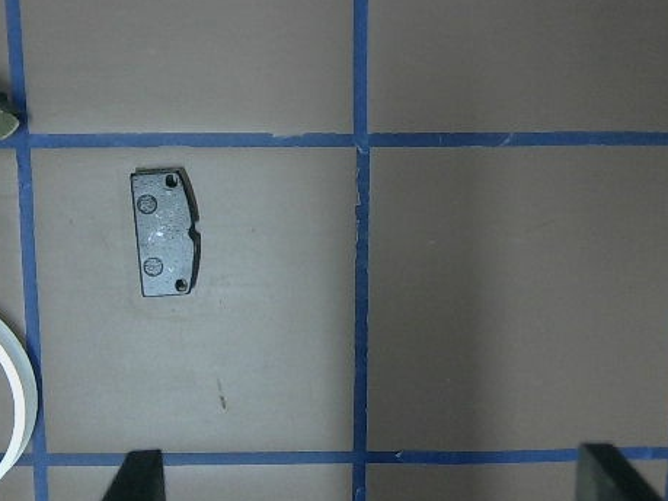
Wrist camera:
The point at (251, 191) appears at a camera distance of 48.0 cm.
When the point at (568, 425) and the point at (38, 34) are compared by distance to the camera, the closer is the point at (38, 34).
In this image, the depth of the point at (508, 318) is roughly 50.6 cm.
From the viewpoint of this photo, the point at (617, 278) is 50.4 cm away.
